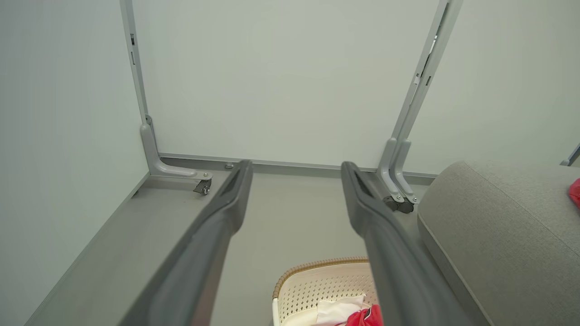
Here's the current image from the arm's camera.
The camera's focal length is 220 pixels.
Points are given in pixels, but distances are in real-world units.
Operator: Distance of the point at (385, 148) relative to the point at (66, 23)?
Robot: 1017mm
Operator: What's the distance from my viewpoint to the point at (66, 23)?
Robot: 387mm
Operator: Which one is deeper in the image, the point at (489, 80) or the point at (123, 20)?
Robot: The point at (489, 80)
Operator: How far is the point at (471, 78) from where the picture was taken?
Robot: 816mm
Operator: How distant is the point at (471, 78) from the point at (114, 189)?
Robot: 1246mm
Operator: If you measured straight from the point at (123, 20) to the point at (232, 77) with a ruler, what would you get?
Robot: 321mm
